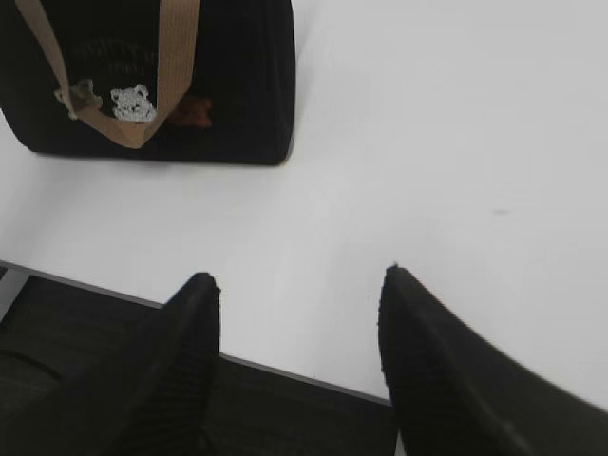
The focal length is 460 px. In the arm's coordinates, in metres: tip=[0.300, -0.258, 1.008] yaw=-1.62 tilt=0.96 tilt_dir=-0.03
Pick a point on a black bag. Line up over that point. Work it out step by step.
Black bag: at (229, 75)
Spot straight below the gripper: (303, 420)
Gap right in the picture ≈ -0.054 m
Gap up in the picture ≈ 0.231 m
Picture right, in the arm's axes = (cos(yaw), sin(yaw)) = (cos(-1.62), sin(-1.62)) = (-0.049, -0.999)
Picture up, in the arm's axes = (-sin(yaw), cos(yaw)) = (0.999, -0.049)
Move = gap right × picture right + gap up × picture up = -0.054 × (-0.049, -0.999) + 0.231 × (0.999, -0.049) = (0.233, 0.043) m
Goal = tip + move = (0.300, -0.258) + (0.233, 0.043) = (0.533, -0.215) m
Distance to move = √(0.233² + 0.043²) = 0.237 m
Lined up before moving (within 0.02 m)? 0.237 ≥ 0.02, so no
